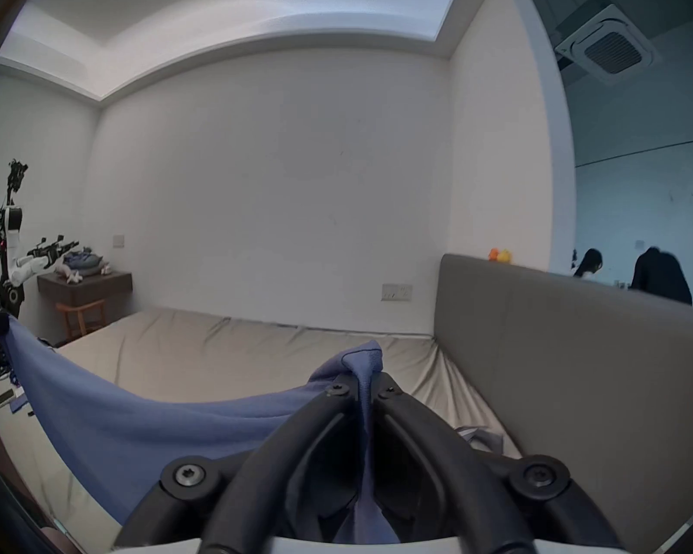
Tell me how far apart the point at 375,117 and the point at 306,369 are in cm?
139.0

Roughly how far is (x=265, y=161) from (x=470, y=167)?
44.74 inches

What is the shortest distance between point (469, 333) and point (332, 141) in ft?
4.029

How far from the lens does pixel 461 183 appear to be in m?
1.146

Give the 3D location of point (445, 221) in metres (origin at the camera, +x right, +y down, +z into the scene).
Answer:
(0.569, -0.319, 1.318)

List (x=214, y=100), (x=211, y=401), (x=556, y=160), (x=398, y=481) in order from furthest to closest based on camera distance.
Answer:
(x=214, y=100) → (x=211, y=401) → (x=556, y=160) → (x=398, y=481)

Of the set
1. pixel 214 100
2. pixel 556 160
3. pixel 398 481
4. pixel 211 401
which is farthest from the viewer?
pixel 214 100

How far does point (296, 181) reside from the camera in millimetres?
1322

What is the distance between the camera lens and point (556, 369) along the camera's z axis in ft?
1.294

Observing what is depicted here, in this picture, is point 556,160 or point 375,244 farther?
point 375,244

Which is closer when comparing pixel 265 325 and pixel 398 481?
pixel 398 481

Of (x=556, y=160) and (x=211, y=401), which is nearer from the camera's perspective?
(x=556, y=160)

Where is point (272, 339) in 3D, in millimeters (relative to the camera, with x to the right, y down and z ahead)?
(-394, 331, 1239)

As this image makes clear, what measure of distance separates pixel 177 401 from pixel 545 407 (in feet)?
3.546

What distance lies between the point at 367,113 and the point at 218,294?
143.5 centimetres

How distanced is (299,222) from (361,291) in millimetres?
529

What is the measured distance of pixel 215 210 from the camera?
1364 mm

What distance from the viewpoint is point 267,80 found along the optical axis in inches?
47.77

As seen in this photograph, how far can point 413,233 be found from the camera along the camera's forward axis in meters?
1.340

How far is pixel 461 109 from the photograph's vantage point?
1.058m

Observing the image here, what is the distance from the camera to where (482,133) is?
2.850 feet

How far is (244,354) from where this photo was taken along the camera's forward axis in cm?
105.5

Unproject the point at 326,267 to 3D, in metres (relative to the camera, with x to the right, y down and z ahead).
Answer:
(-0.115, -0.055, 1.394)
